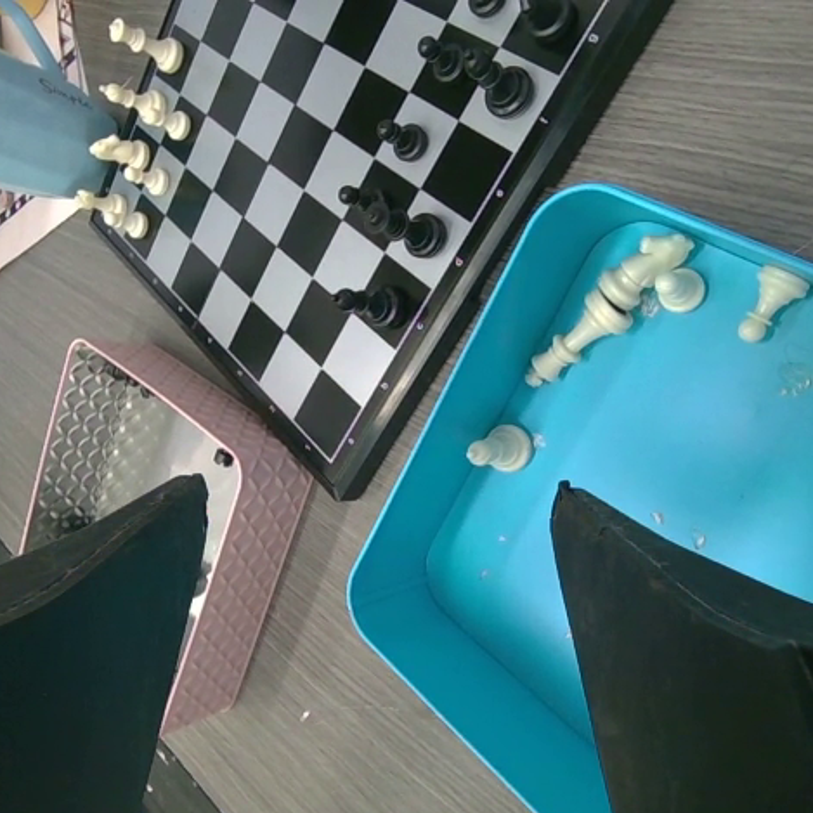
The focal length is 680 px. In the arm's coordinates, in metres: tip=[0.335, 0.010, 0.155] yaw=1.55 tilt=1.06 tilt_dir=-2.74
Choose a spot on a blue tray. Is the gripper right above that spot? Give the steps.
Blue tray: at (796, 477)
Going straight down, the gripper lands at: (591, 476)
Error right in the image ~ 0.069 m
Error up in the image ~ 0.001 m
Image right, in the arm's axes = (cos(yaw), sin(yaw)) = (cos(1.55), sin(1.55)) = (0.021, 1.000)
Image up, in the arm's axes = (-sin(yaw), cos(yaw)) = (-1.000, 0.021)
Move = error right * image right + error up * image up = 0.069 * (0.021, 1.000) + 0.001 * (-1.000, 0.021) = (0.000, 0.069) m
New position = tip + move = (0.335, 0.010) + (0.000, 0.069) = (0.335, 0.079) m
Distance to move = sqrt(0.000**2 + 0.069**2) = 0.069 m
Lined up (within 0.02 m)? 0.069 >= 0.02, so no
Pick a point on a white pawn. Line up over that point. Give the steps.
White pawn: at (508, 446)
Going straight down, the gripper lands at: (591, 476)
Error right in the image ~ -0.030 m
Error up in the image ~ 0.011 m
Image right, in the arm's axes = (cos(yaw), sin(yaw)) = (cos(1.55), sin(1.55)) = (0.021, 1.000)
Image up, in the arm's axes = (-sin(yaw), cos(yaw)) = (-1.000, 0.021)
Move = error right * image right + error up * image up = -0.030 * (0.021, 1.000) + 0.011 * (-1.000, 0.021) = (-0.012, -0.030) m
New position = tip + move = (0.335, 0.010) + (-0.012, -0.030) = (0.323, -0.020) m
Distance to move = sqrt((-0.012)**2 + (-0.030)**2) = 0.032 m
Lined up before moving (within 0.02 m)? 0.032 >= 0.02, so no
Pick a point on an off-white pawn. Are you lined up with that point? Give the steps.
Off-white pawn: at (780, 286)
Going straight down, the gripper lands at: (591, 476)
Error right in the image ~ 0.068 m
Error up in the image ~ 0.062 m
Image right, in the arm's axes = (cos(yaw), sin(yaw)) = (cos(1.55), sin(1.55)) = (0.021, 1.000)
Image up, in the arm's axes = (-sin(yaw), cos(yaw)) = (-1.000, 0.021)
Move = error right * image right + error up * image up = 0.068 * (0.021, 1.000) + 0.062 * (-1.000, 0.021) = (-0.061, 0.069) m
New position = tip + move = (0.335, 0.010) + (-0.061, 0.069) = (0.274, 0.079) m
Distance to move = sqrt((-0.061)**2 + 0.069**2) = 0.092 m
Lined up (within 0.02 m)? 0.092 >= 0.02, so no
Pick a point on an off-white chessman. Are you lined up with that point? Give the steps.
Off-white chessman: at (165, 51)
Going straight down, the gripper lands at: (591, 476)
Error right in the image ~ -0.238 m
Error up in the image ~ 0.238 m
Image right, in the arm's axes = (cos(yaw), sin(yaw)) = (cos(1.55), sin(1.55)) = (0.021, 1.000)
Image up, in the arm's axes = (-sin(yaw), cos(yaw)) = (-1.000, 0.021)
Move = error right * image right + error up * image up = -0.238 * (0.021, 1.000) + 0.238 * (-1.000, 0.021) = (-0.243, -0.233) m
New position = tip + move = (0.335, 0.010) + (-0.243, -0.233) = (0.092, -0.223) m
Distance to move = sqrt((-0.243)**2 + (-0.233)**2) = 0.337 m
Lined up (within 0.02 m)? 0.337 >= 0.02, so no
